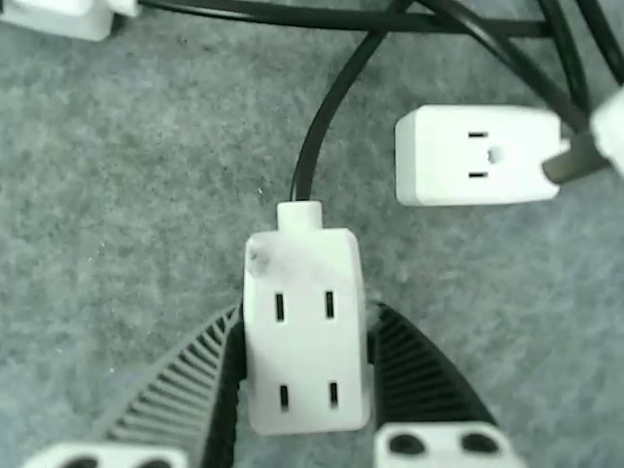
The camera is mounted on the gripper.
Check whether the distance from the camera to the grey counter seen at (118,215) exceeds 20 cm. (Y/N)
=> N
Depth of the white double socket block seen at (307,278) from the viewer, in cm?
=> Roughly 10.5 cm
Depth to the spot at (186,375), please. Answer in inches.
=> Roughly 3.6 in
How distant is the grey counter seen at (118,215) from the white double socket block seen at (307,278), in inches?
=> Roughly 2.6 in
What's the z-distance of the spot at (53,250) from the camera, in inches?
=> Roughly 5.1 in
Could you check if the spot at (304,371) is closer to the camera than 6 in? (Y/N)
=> Y
